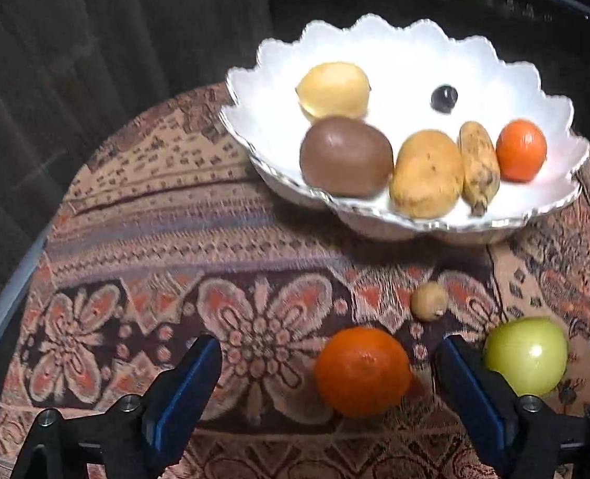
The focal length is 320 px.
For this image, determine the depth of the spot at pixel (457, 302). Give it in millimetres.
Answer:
~174 millimetres
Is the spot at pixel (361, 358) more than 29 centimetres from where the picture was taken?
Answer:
no
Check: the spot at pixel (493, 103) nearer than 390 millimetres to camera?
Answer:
yes
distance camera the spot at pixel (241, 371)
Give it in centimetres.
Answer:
~16.9 centimetres
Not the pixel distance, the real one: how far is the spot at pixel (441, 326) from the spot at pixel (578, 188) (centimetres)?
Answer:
~12.0 centimetres
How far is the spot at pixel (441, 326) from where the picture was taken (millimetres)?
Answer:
~168 millimetres
